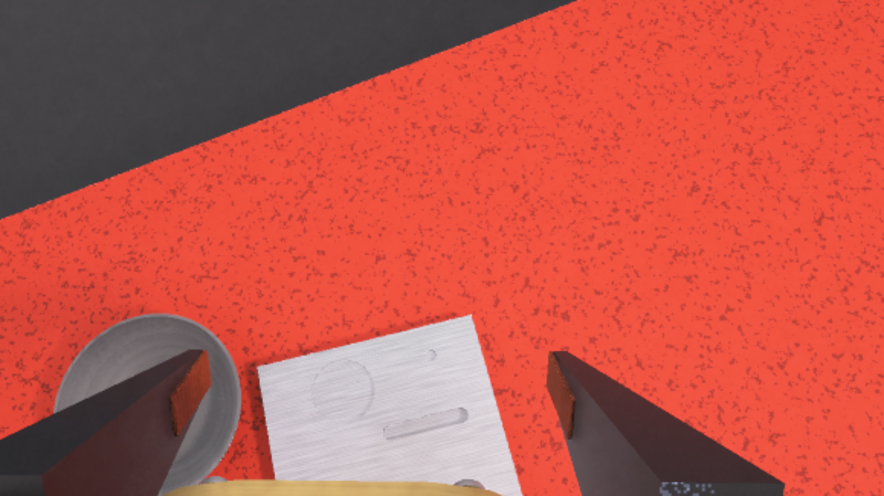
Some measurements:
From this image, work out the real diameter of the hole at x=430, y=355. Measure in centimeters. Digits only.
0.8

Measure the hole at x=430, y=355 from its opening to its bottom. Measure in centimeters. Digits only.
0.3

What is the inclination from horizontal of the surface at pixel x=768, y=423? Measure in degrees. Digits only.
0

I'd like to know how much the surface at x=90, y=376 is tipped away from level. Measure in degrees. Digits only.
56

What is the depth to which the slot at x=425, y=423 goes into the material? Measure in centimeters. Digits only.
0.6

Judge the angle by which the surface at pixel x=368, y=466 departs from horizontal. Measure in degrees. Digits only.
0

